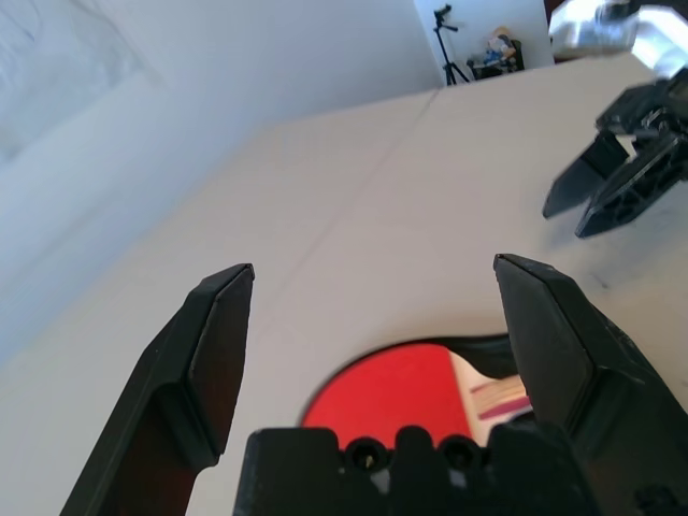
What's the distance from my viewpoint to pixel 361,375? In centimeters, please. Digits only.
37.3
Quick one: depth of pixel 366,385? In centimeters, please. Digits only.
36.3
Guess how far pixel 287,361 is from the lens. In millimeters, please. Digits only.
440
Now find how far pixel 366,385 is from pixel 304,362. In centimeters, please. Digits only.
8.7
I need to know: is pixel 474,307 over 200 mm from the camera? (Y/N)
Y
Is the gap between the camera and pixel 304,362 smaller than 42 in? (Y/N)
Y
